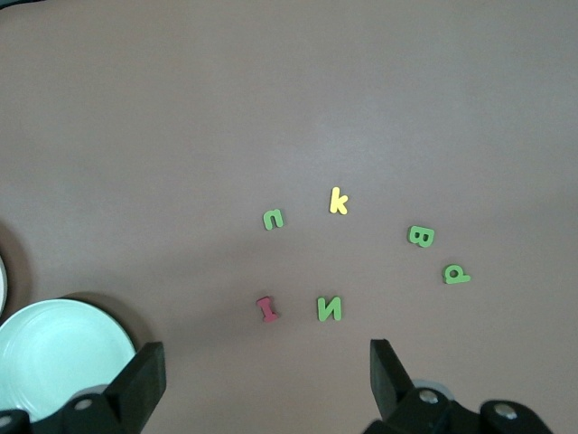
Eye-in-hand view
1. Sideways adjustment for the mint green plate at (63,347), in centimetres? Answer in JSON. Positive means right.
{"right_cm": -29}
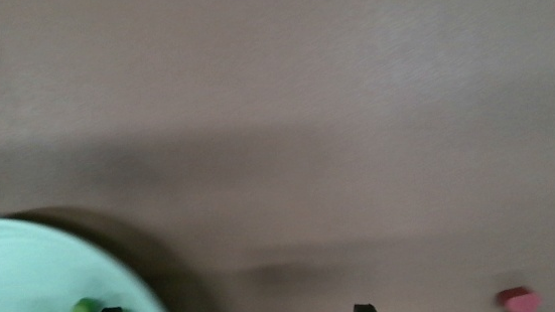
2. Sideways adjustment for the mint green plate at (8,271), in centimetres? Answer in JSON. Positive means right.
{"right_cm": -13}
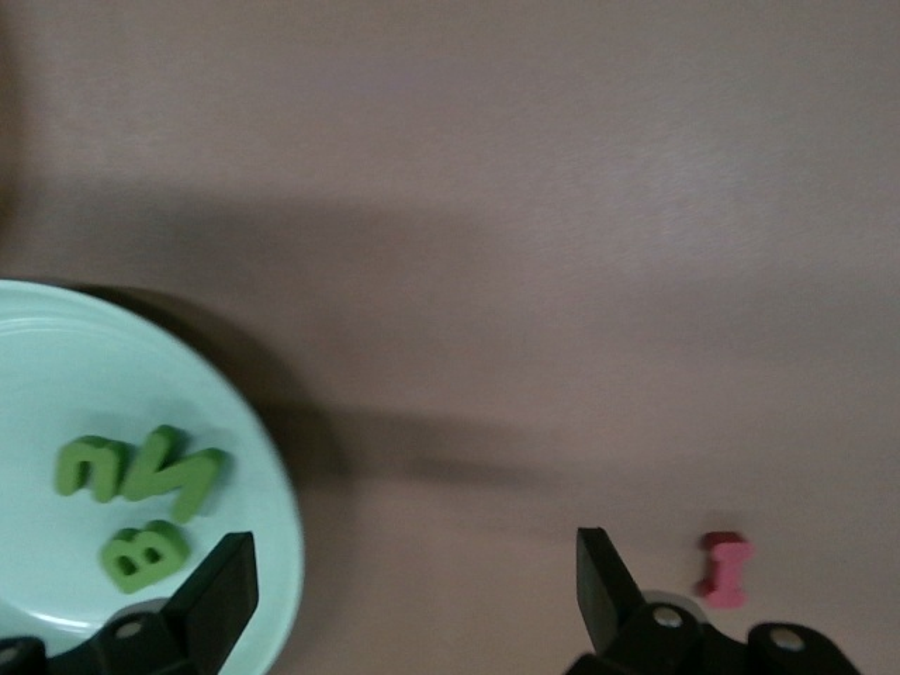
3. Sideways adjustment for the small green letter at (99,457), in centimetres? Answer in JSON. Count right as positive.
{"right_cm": -13}
